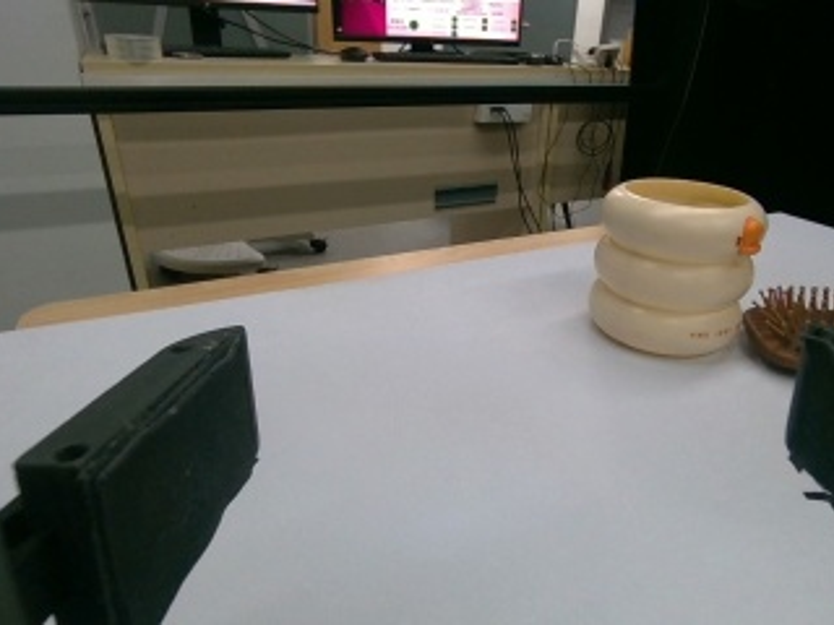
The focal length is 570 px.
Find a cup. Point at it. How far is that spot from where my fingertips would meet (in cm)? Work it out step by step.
Where the fingertips would meet: pixel (508, 349), depth ~ 11.4 cm
Cup: pixel (678, 266), depth ~ 34.2 cm
Ahead = object depth - fingertip depth = 34.2 - 11.4 = 22.8 cm
Right of the fingertips ~ 12.3 cm
Down from the fingertips ~ -3.5 cm
Straight-line distance = sqrt(ahead**2 + right**2 + down**2) = sqrt(22.8**2 + 12.3**2 + (-3.5)**2) = 26.1 cm
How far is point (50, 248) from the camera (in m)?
1.23
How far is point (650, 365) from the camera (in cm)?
36.3
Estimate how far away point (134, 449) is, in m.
0.06
